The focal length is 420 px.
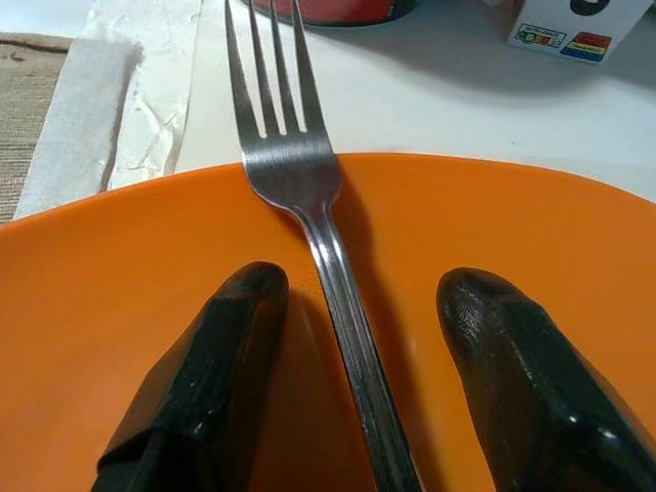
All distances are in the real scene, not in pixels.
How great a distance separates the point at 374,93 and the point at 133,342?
0.396 ft

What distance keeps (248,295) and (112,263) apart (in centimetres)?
4.2

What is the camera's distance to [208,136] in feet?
0.46

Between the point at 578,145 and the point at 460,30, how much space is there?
0.08m

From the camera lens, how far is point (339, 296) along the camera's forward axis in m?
0.10

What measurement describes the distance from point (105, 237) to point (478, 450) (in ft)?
0.33

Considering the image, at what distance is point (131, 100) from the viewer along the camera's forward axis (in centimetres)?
14.6

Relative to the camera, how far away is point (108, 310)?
0.327 feet

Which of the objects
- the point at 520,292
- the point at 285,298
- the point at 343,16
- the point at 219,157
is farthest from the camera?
the point at 343,16

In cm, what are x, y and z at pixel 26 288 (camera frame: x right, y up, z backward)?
(-7.2, -1.0, -9.8)

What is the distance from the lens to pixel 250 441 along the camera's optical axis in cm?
7.3

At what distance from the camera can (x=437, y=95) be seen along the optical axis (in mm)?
163

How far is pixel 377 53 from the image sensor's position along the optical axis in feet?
0.57

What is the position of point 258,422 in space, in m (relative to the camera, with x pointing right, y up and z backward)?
(-0.014, -0.034, -0.080)

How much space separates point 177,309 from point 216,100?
0.276ft

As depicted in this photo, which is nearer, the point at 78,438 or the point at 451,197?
the point at 78,438

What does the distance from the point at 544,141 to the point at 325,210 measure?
0.322 ft

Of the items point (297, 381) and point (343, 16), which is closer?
point (297, 381)

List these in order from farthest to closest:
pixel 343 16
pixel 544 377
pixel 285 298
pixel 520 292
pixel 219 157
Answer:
pixel 343 16, pixel 219 157, pixel 285 298, pixel 520 292, pixel 544 377

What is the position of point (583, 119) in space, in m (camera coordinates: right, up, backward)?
(0.100, 0.050, -0.163)

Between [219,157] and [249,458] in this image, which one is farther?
[219,157]

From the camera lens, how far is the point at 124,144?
13.5 centimetres

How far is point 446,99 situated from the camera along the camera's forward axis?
0.533 ft
